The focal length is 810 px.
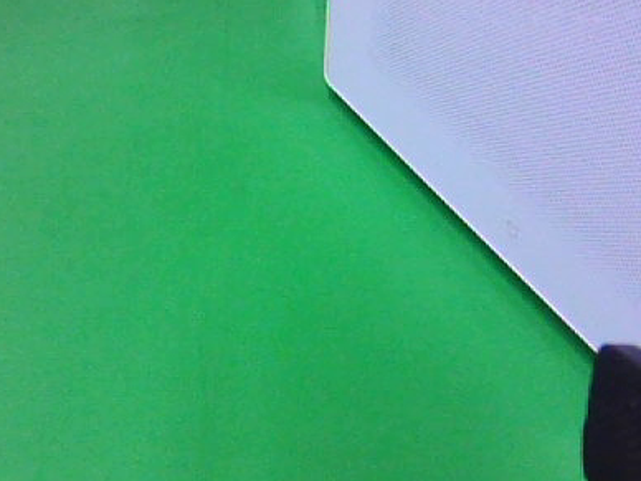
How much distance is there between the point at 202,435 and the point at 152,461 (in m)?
0.026

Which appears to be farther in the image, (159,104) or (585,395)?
(159,104)

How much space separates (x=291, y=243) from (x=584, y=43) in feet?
0.657

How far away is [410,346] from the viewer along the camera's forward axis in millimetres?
428

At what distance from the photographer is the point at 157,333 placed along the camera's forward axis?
1.418 ft

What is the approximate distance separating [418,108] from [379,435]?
0.182 meters

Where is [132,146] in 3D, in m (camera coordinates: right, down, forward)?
(-0.122, -0.061, 0.521)

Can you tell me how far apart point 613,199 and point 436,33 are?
0.408 feet

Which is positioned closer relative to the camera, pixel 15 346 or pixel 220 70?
pixel 15 346

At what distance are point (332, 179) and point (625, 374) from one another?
0.393 meters

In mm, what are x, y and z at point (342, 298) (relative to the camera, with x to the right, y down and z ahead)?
(12, 31, 447)

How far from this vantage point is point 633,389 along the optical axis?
11.2cm

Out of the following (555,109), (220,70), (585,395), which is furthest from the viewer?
(220,70)

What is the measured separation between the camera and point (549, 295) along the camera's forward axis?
432mm

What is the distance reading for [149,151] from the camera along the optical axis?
0.518m

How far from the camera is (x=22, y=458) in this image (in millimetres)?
388

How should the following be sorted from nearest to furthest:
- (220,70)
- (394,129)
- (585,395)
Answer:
(585,395)
(394,129)
(220,70)

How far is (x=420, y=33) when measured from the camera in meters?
0.430

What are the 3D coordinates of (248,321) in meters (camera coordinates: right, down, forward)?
(-0.039, 0.043, 0.437)

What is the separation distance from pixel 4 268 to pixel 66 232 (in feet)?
0.134

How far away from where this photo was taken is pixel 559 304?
42.9cm

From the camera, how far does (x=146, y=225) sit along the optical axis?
1.570ft

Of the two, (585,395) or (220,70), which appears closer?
(585,395)
